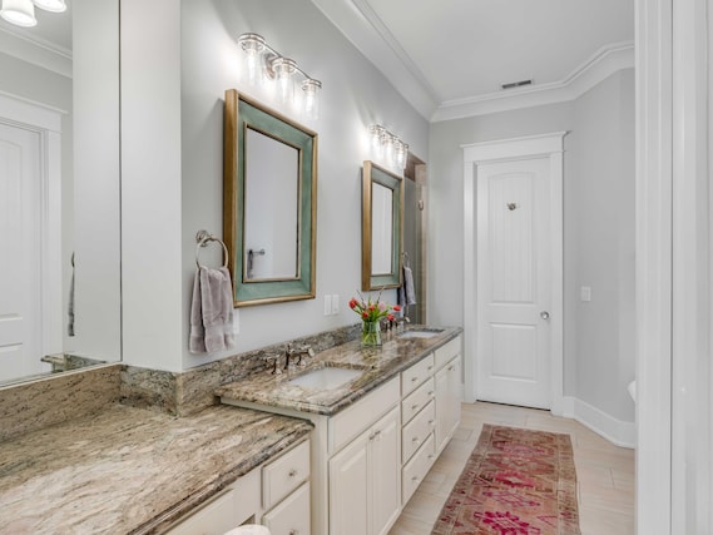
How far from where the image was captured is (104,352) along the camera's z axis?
161 centimetres

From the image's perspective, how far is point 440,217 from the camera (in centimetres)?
434

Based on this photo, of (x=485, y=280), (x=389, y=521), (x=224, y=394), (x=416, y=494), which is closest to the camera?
(x=224, y=394)

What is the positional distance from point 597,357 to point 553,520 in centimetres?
168

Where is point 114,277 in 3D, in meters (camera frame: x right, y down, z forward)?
(-0.95, 0.04, 1.65)

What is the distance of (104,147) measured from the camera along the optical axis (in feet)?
5.41

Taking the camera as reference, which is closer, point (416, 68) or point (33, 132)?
point (33, 132)

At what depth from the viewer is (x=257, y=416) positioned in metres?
1.52

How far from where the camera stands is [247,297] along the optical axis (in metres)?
1.83

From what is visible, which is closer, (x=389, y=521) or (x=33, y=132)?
(x=33, y=132)

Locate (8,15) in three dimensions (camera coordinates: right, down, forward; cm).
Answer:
(-107, -78, 129)

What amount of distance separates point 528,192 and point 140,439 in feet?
12.4

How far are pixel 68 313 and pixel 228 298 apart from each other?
0.56m

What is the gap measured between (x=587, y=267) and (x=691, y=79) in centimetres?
353

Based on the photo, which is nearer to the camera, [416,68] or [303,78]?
[303,78]

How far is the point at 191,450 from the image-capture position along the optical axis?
1213 mm

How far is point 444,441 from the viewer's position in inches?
115

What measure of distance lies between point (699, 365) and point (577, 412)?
3853 millimetres

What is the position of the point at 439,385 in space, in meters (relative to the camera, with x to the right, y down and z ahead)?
(0.54, 0.77, 2.81)

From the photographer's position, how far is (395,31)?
9.54 ft

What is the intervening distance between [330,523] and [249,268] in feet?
3.39

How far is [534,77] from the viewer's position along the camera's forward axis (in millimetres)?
3669

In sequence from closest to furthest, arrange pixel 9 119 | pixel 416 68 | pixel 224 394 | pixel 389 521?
pixel 9 119 → pixel 224 394 → pixel 389 521 → pixel 416 68
